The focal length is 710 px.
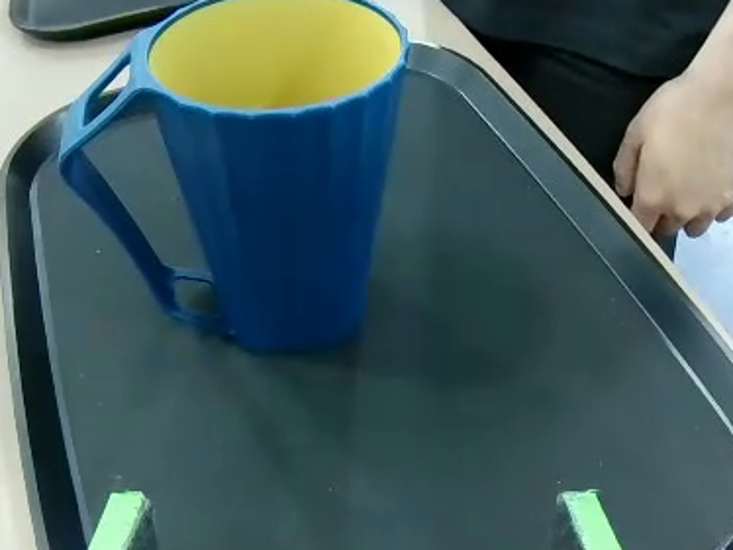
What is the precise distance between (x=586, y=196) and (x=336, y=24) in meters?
0.161

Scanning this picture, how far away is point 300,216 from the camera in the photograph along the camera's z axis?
20.8 cm

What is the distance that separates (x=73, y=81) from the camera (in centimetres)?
40.2

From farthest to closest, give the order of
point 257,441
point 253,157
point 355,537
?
point 257,441 → point 355,537 → point 253,157

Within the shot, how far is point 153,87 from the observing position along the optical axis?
183mm

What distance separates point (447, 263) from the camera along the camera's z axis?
1.007 feet

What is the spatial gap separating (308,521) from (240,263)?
8.9cm

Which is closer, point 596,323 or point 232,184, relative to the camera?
point 232,184

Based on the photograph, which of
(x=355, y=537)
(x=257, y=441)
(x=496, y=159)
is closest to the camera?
(x=355, y=537)

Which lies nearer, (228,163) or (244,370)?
(228,163)

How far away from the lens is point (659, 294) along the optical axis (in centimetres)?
29.2

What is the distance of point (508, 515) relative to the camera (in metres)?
0.231

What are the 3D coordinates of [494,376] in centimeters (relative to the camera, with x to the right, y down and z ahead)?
(5.0, 3.9, 26.9)

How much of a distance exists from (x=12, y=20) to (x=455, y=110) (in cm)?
31.4

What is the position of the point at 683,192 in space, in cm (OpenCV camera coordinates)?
(19.0, -5.1, 39.5)

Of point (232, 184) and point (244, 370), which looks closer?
point (232, 184)

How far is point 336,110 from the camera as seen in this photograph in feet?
0.594

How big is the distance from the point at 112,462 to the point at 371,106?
154mm

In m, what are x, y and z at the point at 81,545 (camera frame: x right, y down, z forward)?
(-0.097, 0.091, 0.214)

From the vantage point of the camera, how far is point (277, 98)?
24.5 cm

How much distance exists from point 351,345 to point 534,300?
0.266ft

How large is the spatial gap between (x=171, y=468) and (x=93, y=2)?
0.376 m

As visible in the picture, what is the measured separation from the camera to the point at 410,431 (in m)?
0.251
